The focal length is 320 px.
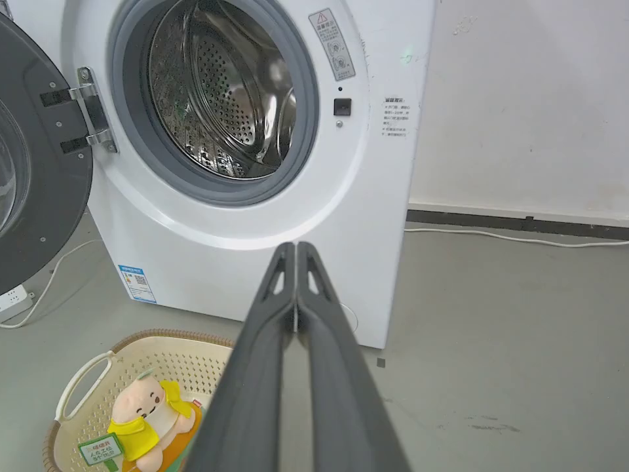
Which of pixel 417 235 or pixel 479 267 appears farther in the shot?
pixel 417 235

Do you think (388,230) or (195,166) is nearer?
(388,230)

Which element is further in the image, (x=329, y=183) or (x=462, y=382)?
(x=462, y=382)

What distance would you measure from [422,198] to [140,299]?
0.852m

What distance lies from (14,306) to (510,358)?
1.176m

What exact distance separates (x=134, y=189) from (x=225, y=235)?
0.636ft

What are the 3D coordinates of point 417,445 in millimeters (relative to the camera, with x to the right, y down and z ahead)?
(166, 339, 531)

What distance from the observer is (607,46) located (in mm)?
725

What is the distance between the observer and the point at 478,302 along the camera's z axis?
0.786 meters

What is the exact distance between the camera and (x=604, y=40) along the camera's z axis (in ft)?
2.365

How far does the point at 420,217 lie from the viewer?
106.2 centimetres

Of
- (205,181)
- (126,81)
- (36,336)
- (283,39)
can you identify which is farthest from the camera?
(36,336)

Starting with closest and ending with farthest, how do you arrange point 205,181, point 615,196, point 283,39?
1. point 283,39
2. point 205,181
3. point 615,196

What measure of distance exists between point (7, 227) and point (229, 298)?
1.272 ft

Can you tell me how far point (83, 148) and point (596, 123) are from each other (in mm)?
1127

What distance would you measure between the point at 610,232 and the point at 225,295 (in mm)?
1068

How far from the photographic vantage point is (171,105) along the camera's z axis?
0.610m

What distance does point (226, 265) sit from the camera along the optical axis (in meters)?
0.608

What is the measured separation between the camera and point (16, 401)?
0.573m

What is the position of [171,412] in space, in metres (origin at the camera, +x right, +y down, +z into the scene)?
(-0.211, 0.261, 0.458)

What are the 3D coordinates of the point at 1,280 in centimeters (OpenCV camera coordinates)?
(-50.1, 7.3, 46.3)

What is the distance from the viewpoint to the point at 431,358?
66.4 centimetres

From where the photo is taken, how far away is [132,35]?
0.432m
